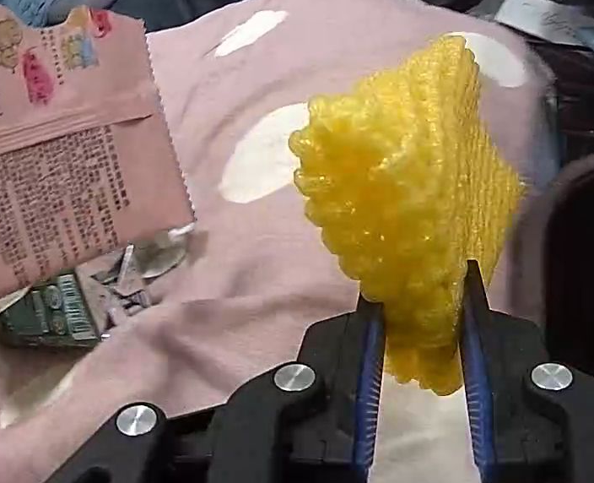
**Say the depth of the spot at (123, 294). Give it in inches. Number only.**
10.4

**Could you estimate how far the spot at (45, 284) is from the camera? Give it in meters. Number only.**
0.255

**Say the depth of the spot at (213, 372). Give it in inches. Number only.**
7.2

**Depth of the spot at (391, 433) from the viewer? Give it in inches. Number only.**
6.3

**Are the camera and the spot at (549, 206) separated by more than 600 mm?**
No

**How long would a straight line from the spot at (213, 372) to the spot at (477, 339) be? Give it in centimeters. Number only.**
11.7

